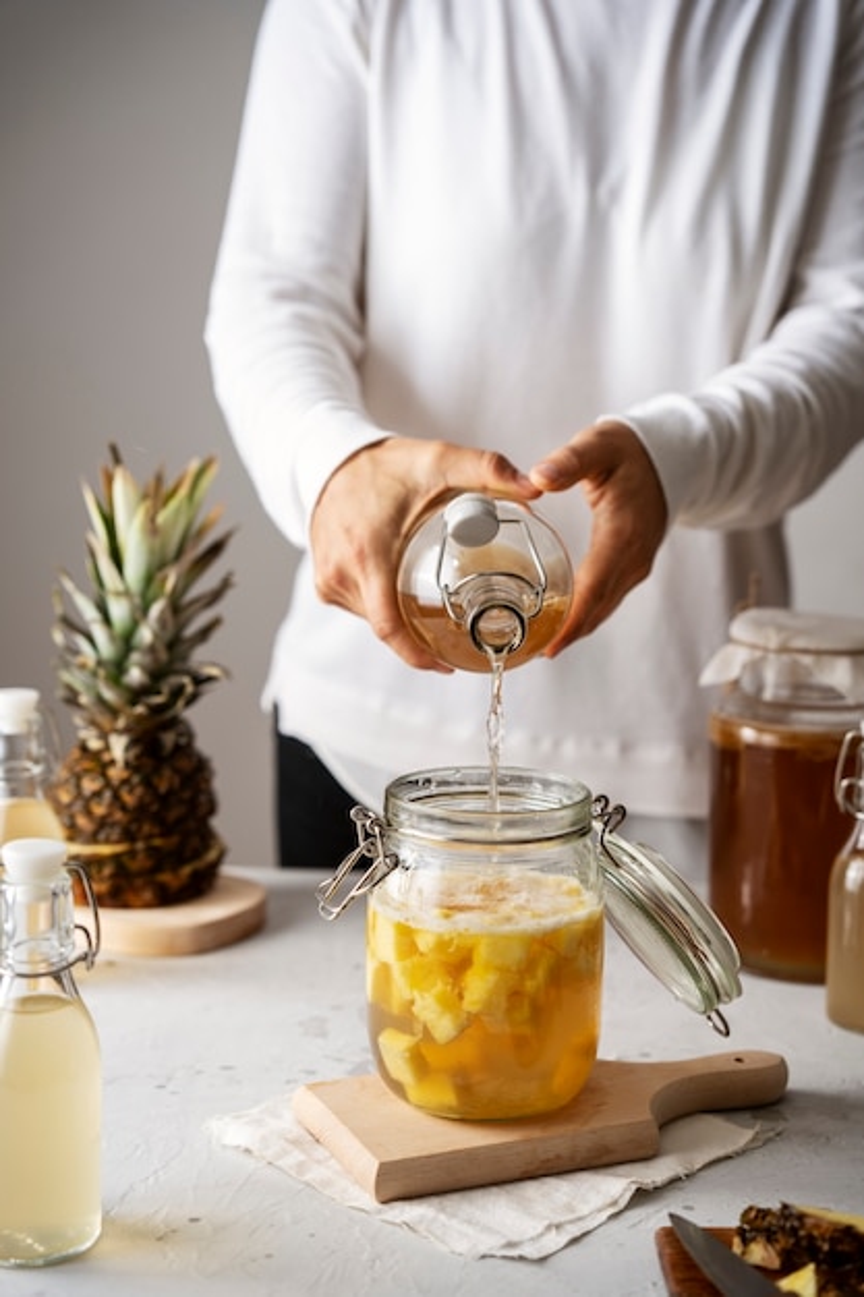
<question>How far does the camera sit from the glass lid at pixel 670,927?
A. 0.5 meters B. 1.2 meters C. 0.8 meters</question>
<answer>B</answer>
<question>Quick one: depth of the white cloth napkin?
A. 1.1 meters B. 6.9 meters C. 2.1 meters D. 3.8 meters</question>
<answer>A</answer>
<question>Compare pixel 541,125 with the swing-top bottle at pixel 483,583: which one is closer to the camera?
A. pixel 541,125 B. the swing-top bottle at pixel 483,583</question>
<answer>B</answer>
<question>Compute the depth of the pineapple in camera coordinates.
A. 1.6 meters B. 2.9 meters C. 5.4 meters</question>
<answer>A</answer>
